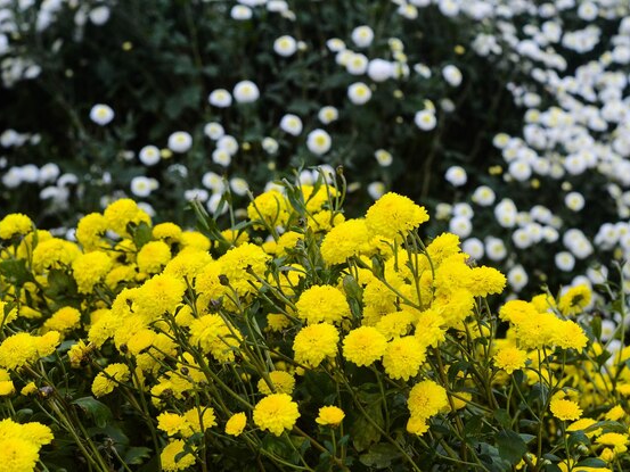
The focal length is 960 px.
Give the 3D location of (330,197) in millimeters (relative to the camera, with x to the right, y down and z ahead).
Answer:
(30, -74, 1816)

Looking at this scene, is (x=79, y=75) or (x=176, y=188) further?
(x=79, y=75)

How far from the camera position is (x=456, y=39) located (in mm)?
4127

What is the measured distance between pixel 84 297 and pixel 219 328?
62cm

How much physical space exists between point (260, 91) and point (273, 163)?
2.06ft

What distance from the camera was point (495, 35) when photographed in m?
4.16

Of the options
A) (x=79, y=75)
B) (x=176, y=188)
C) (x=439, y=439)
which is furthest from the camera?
(x=79, y=75)

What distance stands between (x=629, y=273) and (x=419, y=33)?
135cm

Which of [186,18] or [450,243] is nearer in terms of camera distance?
[450,243]

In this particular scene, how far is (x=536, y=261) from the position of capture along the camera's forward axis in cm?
354

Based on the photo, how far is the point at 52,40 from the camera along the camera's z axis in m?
4.21

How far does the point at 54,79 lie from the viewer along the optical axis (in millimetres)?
4153

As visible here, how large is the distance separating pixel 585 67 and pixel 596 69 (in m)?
0.07

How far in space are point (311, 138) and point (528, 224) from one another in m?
0.85

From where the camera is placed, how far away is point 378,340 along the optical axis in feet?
4.23

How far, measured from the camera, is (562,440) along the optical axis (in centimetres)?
148

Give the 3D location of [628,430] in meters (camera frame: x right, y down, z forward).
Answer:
(0.54, 0.33, 1.64)

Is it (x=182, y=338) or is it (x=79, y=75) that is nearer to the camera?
(x=182, y=338)

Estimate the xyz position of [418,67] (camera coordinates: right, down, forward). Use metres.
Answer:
(0.41, -0.67, 3.82)

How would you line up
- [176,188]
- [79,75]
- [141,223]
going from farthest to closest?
[79,75], [176,188], [141,223]

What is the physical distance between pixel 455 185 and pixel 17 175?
1.78 m

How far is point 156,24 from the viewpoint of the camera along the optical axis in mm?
3955

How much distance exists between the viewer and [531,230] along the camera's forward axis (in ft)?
11.3
